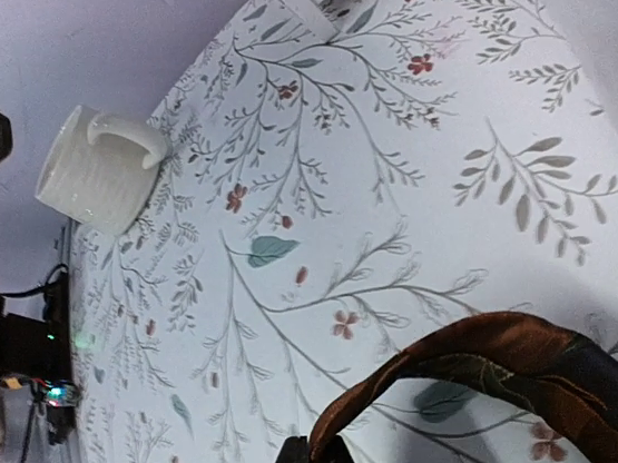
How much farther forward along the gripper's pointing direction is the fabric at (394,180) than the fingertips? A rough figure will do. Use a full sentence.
Only counting the approach direction, the fabric at (394,180) is forward of the fingertip plane by 0.09 m.
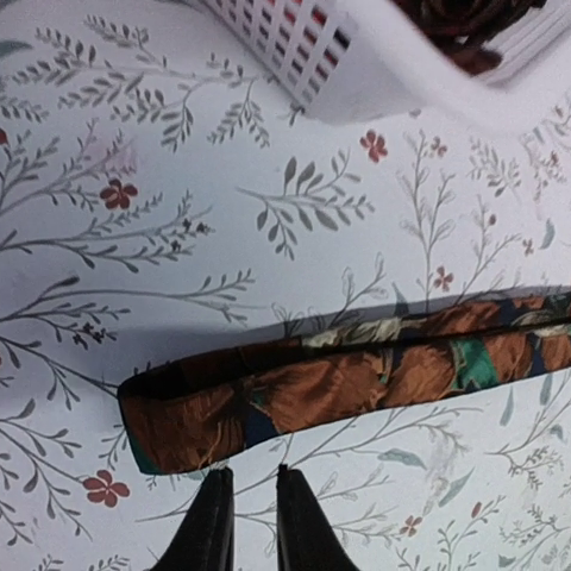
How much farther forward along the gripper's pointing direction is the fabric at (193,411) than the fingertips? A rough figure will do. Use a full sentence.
Only counting the approach direction, the fabric at (193,411) is forward of the fingertip plane by 0.04 m.
